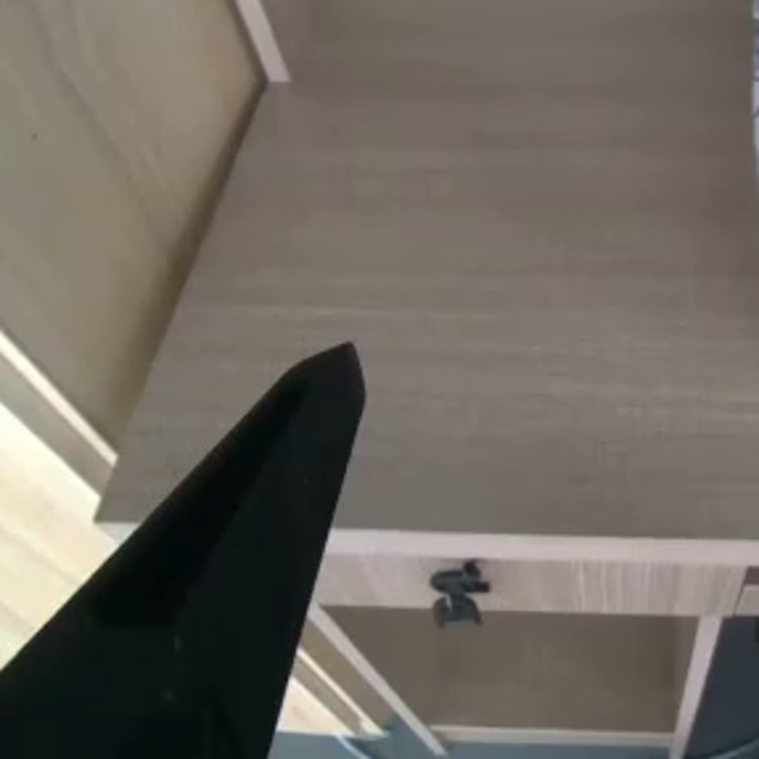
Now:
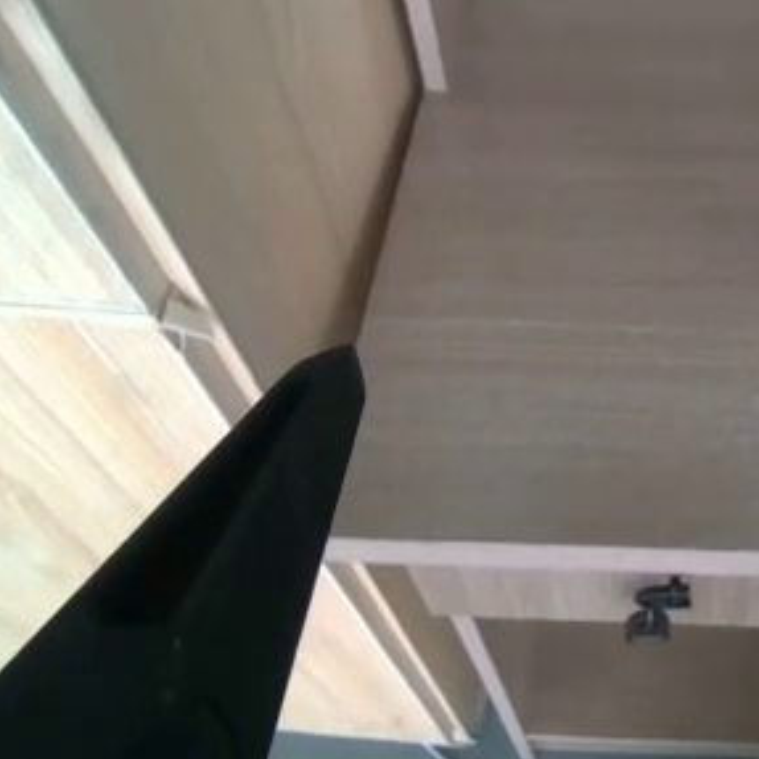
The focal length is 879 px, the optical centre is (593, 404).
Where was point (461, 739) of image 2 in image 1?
[371, 730]
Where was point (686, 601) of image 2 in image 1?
[483, 586]
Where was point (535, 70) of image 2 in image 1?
[382, 61]
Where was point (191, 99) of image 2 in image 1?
out of view
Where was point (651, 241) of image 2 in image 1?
[472, 229]
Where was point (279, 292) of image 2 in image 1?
[67, 280]
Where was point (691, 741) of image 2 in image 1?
[596, 731]
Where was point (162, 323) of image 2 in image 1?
out of view
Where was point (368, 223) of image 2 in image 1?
[198, 214]
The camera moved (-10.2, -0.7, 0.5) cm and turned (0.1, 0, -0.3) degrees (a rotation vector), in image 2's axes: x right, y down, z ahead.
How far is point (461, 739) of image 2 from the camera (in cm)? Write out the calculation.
Match in image 1: (371, 730)
Lens distortion: small
Without the rotation = (371, 730) rotated by (-0.1, 0, 0.3) degrees = (369, 731)
Parallax in x = 369 − 461 = -92 px
Pixels from centre = 369 − 593 = -224 px
Depth = (focal length × move right − pixels from centre × move ahead) ÷ parallax = (879 × (-10.2) − (-224) × 0.5) ÷ (-92) = (-8965.8 − (-112)) ÷ (-92) = -8853.8 ÷ (-92) = 96.2 cm
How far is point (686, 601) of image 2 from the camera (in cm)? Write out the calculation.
Match in image 1: (483, 586)
Lens distortion: small
Without the rotation = (483, 586) rotated by (-0.1, 0, 0.3) degrees = (482, 587)
Parallax in x = 482 − 686 = -204 px
Pixels from centre = 482 − 593 = -111 px
Depth = (focal length × move right − pixels from centre × move ahead) ÷ parallax = (879 × (-10.2) − (-111) × 0.5) ÷ (-204) = (-8965.8 − (-55.5)) ÷ (-204) = -8910.3 ÷ (-204) = 43.7 cm
